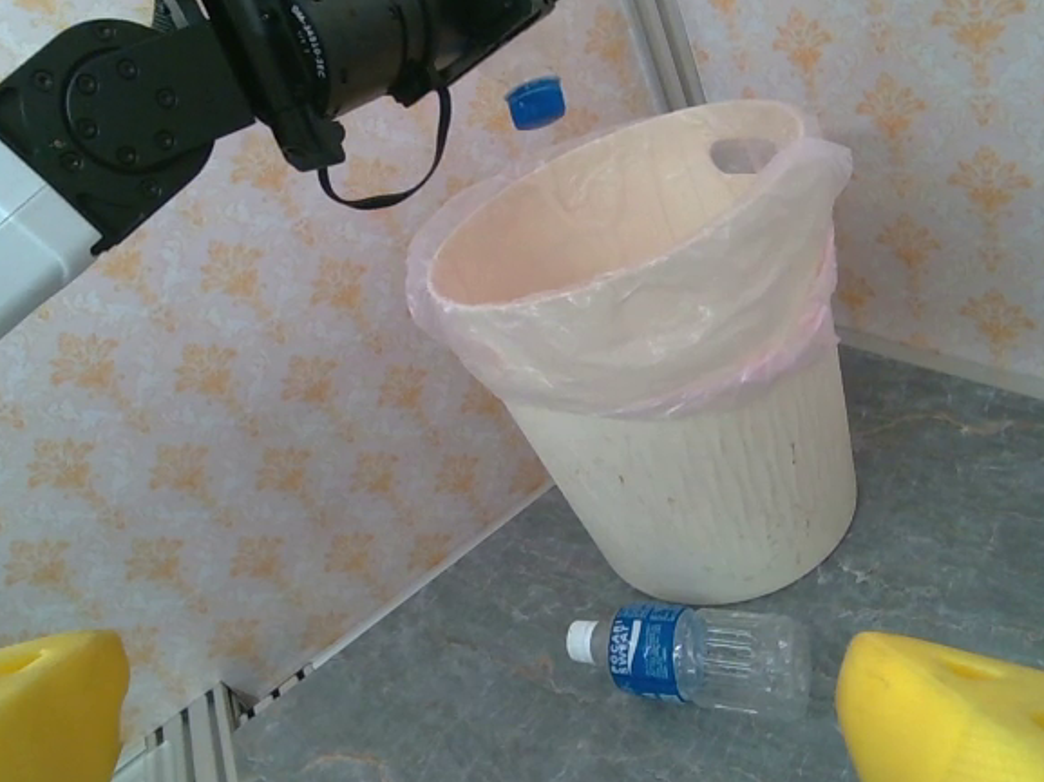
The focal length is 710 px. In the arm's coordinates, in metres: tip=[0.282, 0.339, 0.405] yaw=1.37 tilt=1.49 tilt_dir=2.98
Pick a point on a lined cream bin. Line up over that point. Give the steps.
Lined cream bin: at (710, 460)
Going straight down, the gripper lands: below the image
Gap right in the image ≈ 0.050 m
Gap up in the image ≈ 0.297 m
Image right, in the arm's axes = (cos(yaw), sin(yaw)) = (cos(1.37), sin(1.37)) = (0.199, 0.980)
Image up, in the arm's axes = (-sin(yaw), cos(yaw)) = (-0.980, 0.199)
Move = gap right × image right + gap up × image up = 0.050 × (0.199, 0.980) + 0.297 × (-0.980, 0.199) = (-0.281, 0.108) m
Target = tip + move = (0.282, 0.339) + (-0.281, 0.108) = (0.001, 0.447) m
Length of the move = √((-0.281)² + 0.108²) = 0.301 m
Lined up before the move (within 0.02 m)? 0.301 ≥ 0.02, so no
